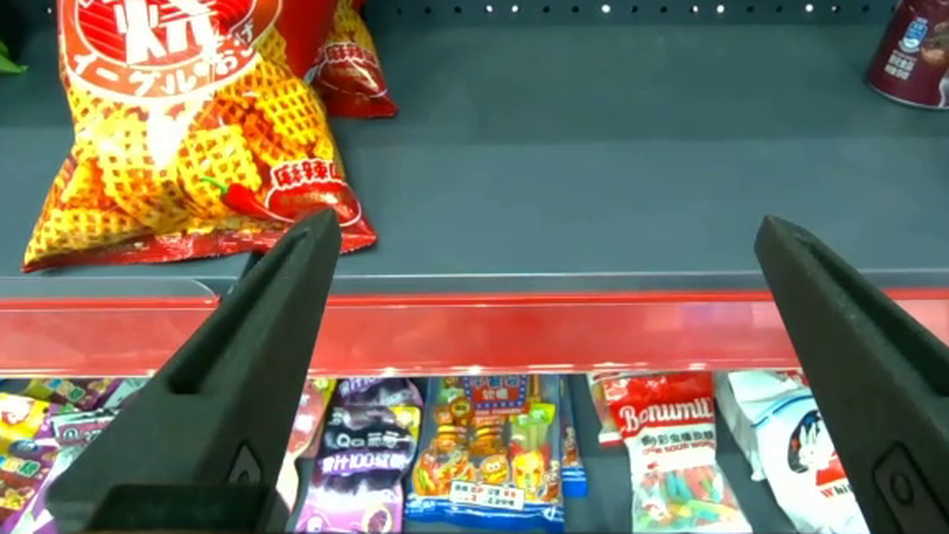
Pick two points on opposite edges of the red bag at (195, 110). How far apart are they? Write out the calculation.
Physical span ≈ 15.0 cm
Edges: (71, 110), (394, 110)
Apparent span = 394 - 71 = 323 px
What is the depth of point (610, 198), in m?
0.260
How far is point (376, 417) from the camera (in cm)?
54.5
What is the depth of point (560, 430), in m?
0.532
